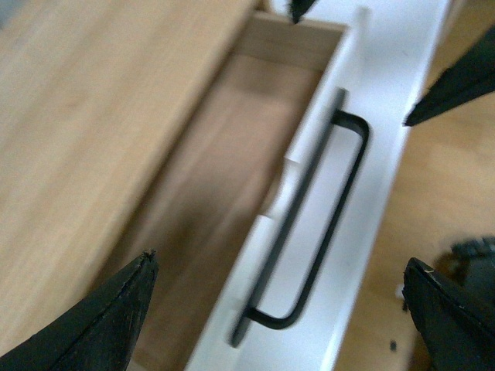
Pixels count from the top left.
1. Is the handle at a distance of less than 30 centimeters from the tips of the gripper fingers? True or false?
true
2. How far should I advance the hand so its fingertips are level with the drawer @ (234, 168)? Tell me briefly.
Approx. 19.1 centimeters.
3. Work out how far left or right the drawer is from the claw. Answer in a sentence.
That's 2.1 centimeters left.
